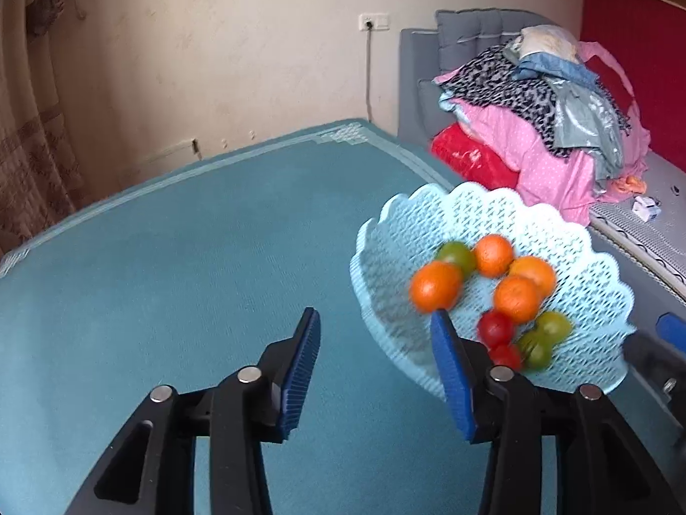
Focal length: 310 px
**In camera terms, the target is the red tomato located at (494, 327): what left/right, up/down and forward/back move should the pale blue basket located at (396, 244) make to get there?**
right: 6.1 cm, down: 5.5 cm, back: 5.2 cm

**Would the robot find the orange fruit located at (435, 287) too wide for its fingers, which open to 2 cm?**
yes

**Using the wrist camera's axes, express the position of the orange fruit located at (435, 287) relative to the pale blue basket located at (396, 244) as left/right, up/down and forward/back distances.**
right: 2.4 cm, down: 2.9 cm, back: 3.3 cm

